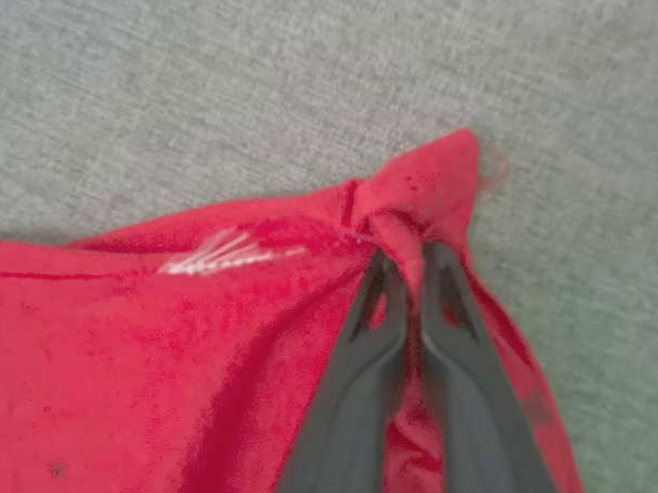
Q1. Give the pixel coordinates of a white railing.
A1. I can't find the white railing in this picture.

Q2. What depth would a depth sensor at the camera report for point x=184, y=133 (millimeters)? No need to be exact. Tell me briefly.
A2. Close to 115 millimeters.

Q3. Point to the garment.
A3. x=425, y=179

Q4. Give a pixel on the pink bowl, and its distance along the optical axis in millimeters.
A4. I don't see the pink bowl anywhere in the frame.

